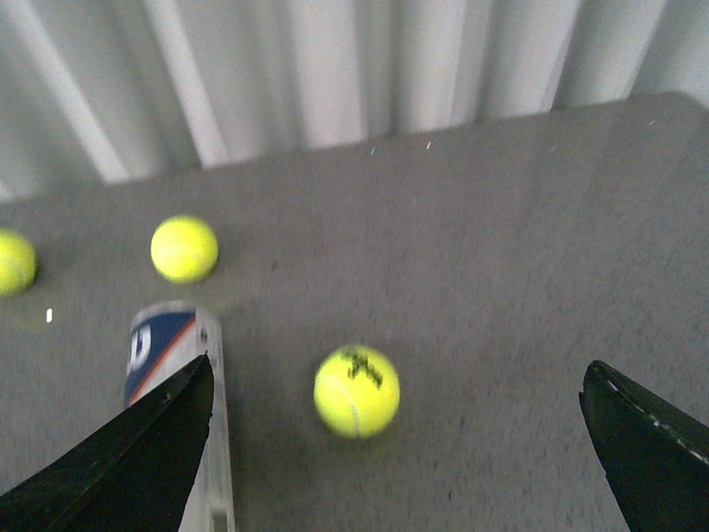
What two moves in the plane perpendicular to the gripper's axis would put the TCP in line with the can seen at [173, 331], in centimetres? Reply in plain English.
To line the gripper up with the can seen at [173, 331] in its own frame, it should move 15.2 centimetres to the left and 14.6 centimetres down.

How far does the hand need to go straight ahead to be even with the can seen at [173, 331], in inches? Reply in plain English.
Moving straight along its axis, the tool tip reaches the level of the can seen at [173, 331] after 7.9 inches.

